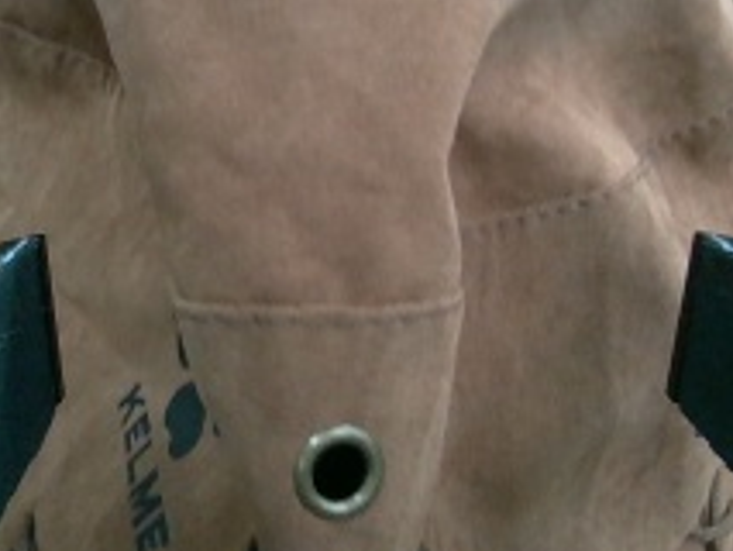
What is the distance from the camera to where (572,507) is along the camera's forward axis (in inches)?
4.56

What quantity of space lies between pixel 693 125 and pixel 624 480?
0.059 m

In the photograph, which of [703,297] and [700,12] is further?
[700,12]

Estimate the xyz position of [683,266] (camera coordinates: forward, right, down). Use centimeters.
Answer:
(10.1, 4.0, -0.1)

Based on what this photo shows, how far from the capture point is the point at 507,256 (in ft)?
0.343

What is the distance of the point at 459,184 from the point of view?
3.97 inches

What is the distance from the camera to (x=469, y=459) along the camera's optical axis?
10.7 centimetres

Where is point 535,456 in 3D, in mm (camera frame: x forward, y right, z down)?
(110, 24, 26)

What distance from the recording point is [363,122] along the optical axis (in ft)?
0.278

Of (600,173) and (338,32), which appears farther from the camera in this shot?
(600,173)

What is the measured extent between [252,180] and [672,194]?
74 mm

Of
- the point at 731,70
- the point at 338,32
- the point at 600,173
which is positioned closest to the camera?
the point at 338,32

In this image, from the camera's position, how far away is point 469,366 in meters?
0.106

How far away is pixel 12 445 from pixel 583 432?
0.077 meters

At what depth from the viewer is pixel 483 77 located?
100 mm

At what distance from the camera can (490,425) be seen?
0.354 ft

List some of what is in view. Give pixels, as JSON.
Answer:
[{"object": "shiny metal eyelet", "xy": [342, 470]}]

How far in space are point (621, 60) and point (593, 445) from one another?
0.059 metres
